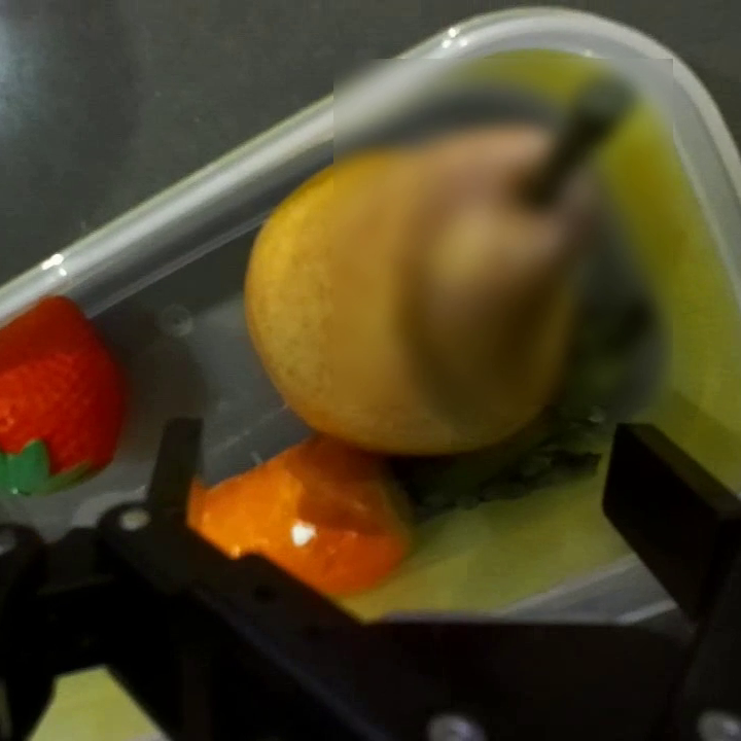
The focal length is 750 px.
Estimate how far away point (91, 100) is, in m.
0.195
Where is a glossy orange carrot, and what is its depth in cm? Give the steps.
Pixel: (316, 503)
Edge pixels: (232, 476), (410, 549)
Size in the image = √((410 − 232)² + (549 − 476)²) = 192 px
True size ≈ 4.8 cm
Distance = focal length × true size ÷ size in the image = 750 × 4.8 ÷ 192 = 18.8 cm
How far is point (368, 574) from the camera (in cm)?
17.7
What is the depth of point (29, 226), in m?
0.208
